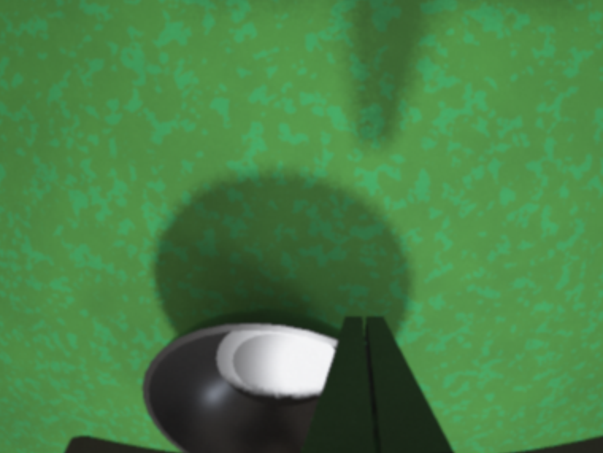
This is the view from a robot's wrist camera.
Is the bowl located at (x=241, y=383) further back in the scene than the surface at (x=238, y=32)?
A) Yes
B) No
-> A
In three-dimensional space, how far apart are the bowl located at (x=241, y=383) and the surface at (x=307, y=301)?
A) 0.030 metres
B) 0.064 metres
-> B
Determine whether the surface at (x=153, y=223) is located at a distance greater than 0.083 metres from the camera.
A) Yes
B) No
-> A
Guess how far the surface at (x=270, y=298) is from the lens.
A) 0.053 metres
B) 0.101 metres
C) 0.191 metres
-> C
